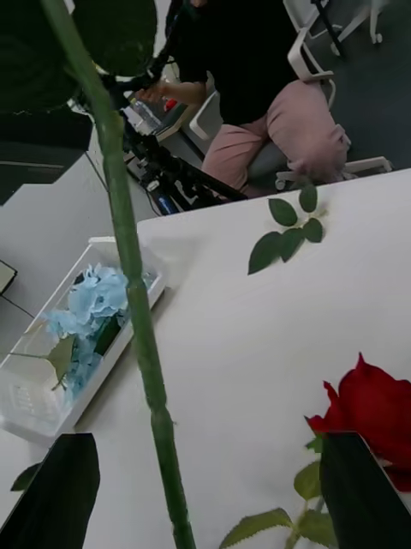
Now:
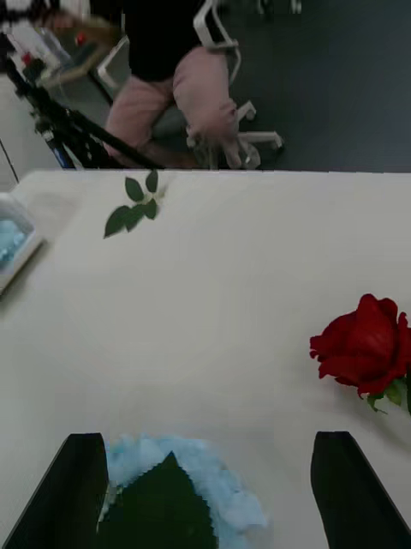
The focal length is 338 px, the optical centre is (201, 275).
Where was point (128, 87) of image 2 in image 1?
[221, 134]
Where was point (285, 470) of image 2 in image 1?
out of view
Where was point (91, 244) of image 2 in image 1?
[232, 284]
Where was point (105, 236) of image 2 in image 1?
[251, 272]
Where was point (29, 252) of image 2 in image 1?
[154, 300]
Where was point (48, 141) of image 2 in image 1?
[152, 191]
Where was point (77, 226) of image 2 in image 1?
[207, 265]
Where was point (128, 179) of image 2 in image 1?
[273, 201]
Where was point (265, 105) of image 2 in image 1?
[359, 135]
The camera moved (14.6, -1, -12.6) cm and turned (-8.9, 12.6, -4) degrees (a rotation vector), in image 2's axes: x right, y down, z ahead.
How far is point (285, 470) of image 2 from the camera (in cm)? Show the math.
Same point in image 1: out of view, so can't triangulate
Estimated depth ≈ 28.8 cm
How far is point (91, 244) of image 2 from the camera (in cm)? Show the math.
Same point in image 1: (232, 284)
Lens distortion: small
Corrected for the turn = (232, 284) rotated by (8.9, -12.6, 4) degrees = (158, 231)
Parallax in x = 158 - 91 = 67 px
Pixels from centre = 158 - 201 = -43 px
Depth = (focal length × move right - pixels from centre × move ahead) / parallax = (338 × 14.6 - (-43) × (-12.6)) / 67 = (4934.8 - 541.8) / 67 = 4393 / 67 = 65.6 cm
